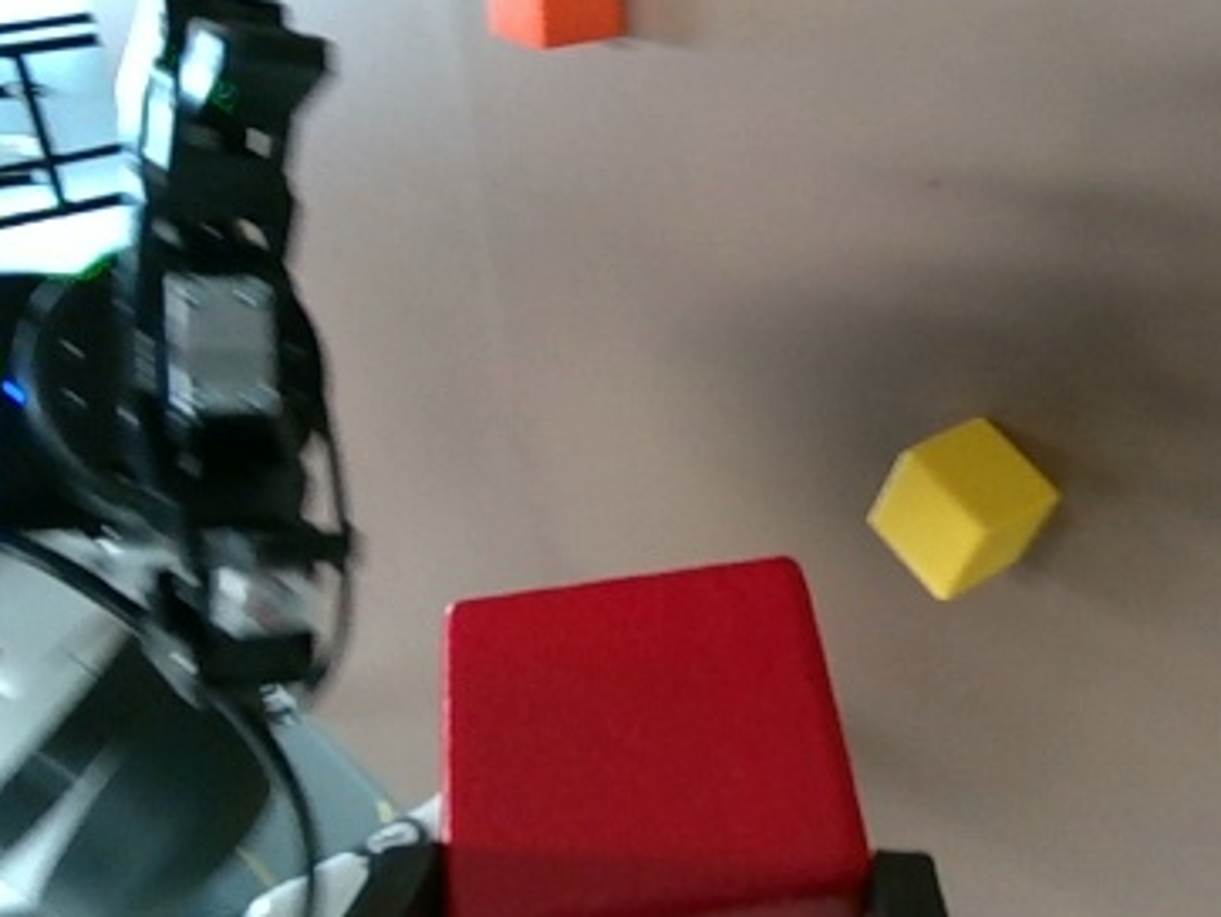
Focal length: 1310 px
**Is the yellow cube at column 959, row 510 less than 10 centimetres in width?**
yep

**If the robot picked up the yellow cube at column 959, row 510 and set it down at the red block at column 659, row 864, would the object move farther from the camera or closer to the camera?**
closer

**Reply with right or left: which side of the yellow cube at column 959, row 510 is the red block at column 659, row 864 on in the image?**
left

**Relative to the red block at column 659, row 864, is the yellow cube at column 959, row 510 up or down in the image?**
up

